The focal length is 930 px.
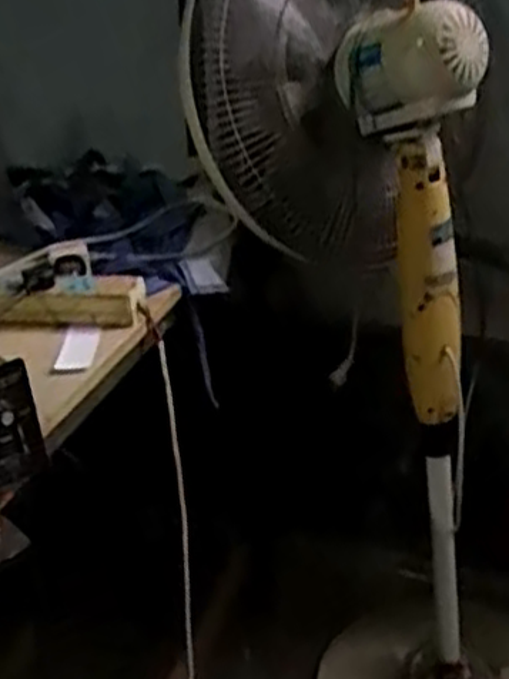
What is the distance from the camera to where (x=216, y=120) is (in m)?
1.020

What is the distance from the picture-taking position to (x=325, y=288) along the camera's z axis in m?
1.121

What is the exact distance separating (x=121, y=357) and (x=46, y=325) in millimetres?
92

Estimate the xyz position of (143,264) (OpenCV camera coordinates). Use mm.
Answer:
(-122, -82, 1037)

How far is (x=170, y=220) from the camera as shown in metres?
1.132

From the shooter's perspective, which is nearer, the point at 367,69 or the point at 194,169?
the point at 367,69

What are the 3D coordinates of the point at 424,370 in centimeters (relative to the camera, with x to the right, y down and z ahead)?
(19.7, 3.6, 106.7)

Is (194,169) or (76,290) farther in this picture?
(194,169)

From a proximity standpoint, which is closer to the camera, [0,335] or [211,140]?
[0,335]

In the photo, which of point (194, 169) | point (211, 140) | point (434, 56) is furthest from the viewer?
point (194, 169)

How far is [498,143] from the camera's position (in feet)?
4.058

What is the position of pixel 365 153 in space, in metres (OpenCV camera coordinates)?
(0.123, -0.203, 1.034)

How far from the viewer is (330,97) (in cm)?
101.8

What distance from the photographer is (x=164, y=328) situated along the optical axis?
0.978 metres

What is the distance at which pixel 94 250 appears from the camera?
1.049 meters

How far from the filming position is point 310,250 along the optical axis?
109.5 centimetres

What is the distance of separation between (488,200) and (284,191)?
1.091ft

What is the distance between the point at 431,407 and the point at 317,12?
462mm

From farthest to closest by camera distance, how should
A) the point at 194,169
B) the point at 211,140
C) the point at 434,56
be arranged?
the point at 194,169 → the point at 211,140 → the point at 434,56

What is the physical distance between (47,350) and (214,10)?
1.349ft

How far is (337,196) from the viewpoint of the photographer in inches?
41.82

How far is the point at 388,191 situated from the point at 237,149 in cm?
17.6

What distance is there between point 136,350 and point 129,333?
0.021 meters
